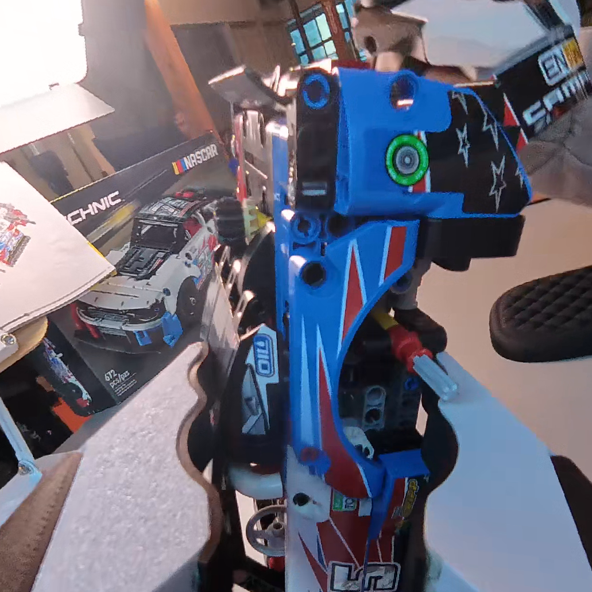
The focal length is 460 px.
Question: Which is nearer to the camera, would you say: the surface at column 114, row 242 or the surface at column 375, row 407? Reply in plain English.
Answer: The surface at column 375, row 407 is in front.

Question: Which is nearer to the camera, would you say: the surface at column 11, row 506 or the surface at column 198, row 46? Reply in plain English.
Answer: The surface at column 11, row 506 is in front.

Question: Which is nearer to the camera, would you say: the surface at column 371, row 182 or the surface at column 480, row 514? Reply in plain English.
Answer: The surface at column 480, row 514 is in front.

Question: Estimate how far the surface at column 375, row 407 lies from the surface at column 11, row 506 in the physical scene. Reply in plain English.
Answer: It's about 0.545 m.

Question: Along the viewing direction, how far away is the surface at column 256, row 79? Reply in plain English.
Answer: About 0.112 m from the camera.

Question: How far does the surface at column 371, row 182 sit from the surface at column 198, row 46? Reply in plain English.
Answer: ~5.922 m

